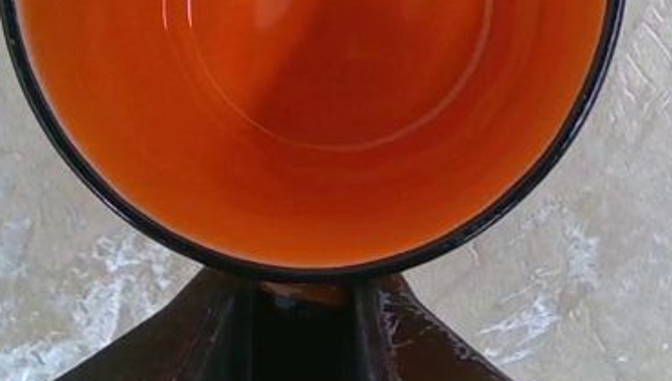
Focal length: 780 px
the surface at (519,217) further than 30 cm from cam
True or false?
False.
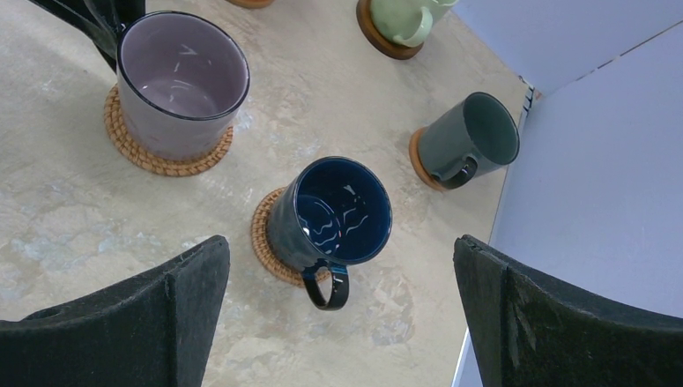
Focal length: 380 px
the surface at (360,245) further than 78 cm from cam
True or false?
False.
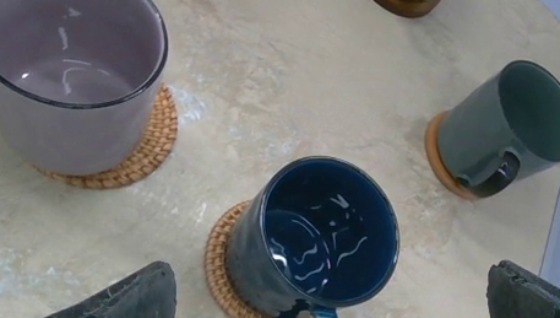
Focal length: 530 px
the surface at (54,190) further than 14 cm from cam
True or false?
True.
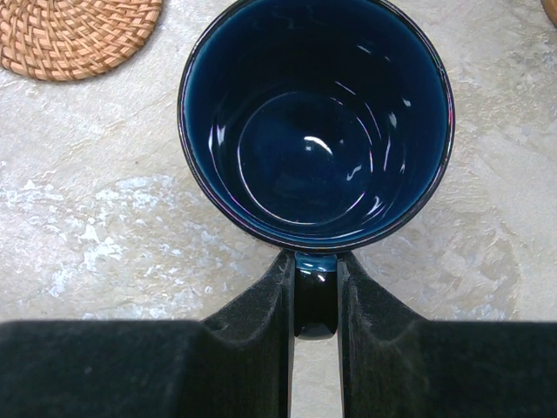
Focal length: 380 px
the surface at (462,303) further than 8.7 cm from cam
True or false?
True.
